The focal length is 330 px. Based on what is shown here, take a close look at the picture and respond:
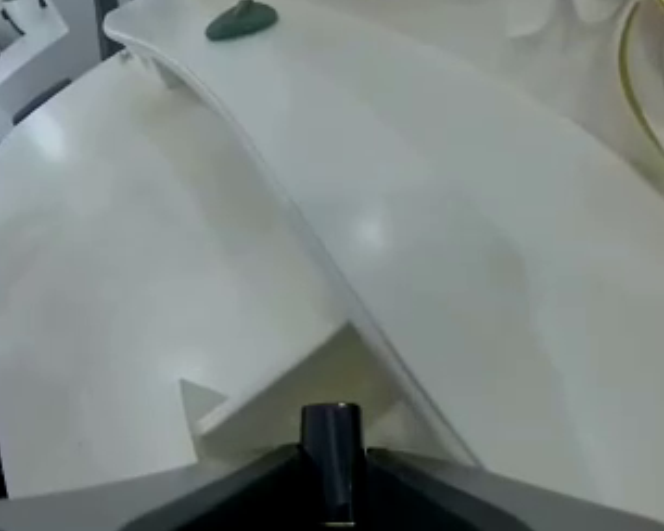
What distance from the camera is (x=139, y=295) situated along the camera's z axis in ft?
0.767

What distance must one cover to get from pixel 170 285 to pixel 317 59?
0.185 meters

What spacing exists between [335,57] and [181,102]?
0.831ft

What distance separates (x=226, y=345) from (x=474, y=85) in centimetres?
21.1

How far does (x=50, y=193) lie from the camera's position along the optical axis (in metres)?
0.325

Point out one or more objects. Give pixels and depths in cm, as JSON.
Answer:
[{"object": "dark lipstick tube", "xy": [326, 529], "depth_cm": 9.0}]

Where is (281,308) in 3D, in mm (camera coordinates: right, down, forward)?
(-33, 28, 210)

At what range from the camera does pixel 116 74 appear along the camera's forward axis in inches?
17.39

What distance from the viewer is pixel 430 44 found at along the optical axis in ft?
0.547

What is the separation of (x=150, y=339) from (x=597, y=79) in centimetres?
29.2

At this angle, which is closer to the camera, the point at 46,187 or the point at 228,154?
the point at 228,154

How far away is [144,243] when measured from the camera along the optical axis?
0.845 feet

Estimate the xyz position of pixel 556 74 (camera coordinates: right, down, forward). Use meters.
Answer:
(0.097, -0.086, 0.117)

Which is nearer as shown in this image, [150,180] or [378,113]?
[378,113]

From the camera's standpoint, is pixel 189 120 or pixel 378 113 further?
pixel 189 120

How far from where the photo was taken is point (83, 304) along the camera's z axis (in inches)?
9.49

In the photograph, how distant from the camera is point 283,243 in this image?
0.233 metres

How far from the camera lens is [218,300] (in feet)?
0.724
